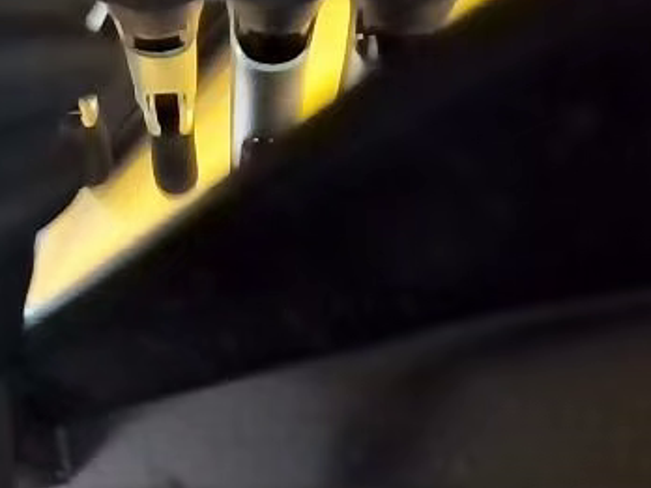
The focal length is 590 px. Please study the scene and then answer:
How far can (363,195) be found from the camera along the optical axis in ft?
0.365

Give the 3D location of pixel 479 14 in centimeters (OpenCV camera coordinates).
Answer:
(2.3, -3.5, 9.8)

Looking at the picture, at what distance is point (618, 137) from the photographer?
4.13 inches

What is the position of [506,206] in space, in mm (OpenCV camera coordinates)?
(31, -6, 112)

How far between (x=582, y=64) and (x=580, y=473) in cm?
7.1

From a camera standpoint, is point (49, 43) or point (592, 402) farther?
point (592, 402)

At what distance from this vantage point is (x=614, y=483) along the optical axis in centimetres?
11.2

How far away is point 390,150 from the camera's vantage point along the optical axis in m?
0.108

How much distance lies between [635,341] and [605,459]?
2.2cm

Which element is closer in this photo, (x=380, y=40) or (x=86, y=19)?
(x=86, y=19)

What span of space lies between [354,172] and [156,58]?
0.058m

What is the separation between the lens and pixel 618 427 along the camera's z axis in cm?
11.4

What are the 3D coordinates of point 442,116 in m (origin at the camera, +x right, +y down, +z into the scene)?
(0.019, -0.021, 0.105)

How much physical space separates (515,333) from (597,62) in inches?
2.06

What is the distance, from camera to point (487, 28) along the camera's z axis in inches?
3.89

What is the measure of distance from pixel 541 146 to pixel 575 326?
0.038 meters

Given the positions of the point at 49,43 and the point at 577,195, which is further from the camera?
the point at 577,195

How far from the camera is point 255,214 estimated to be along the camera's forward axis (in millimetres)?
115

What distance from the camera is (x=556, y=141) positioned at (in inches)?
4.17

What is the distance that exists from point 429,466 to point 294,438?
3.0cm

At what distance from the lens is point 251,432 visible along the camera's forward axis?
135 millimetres
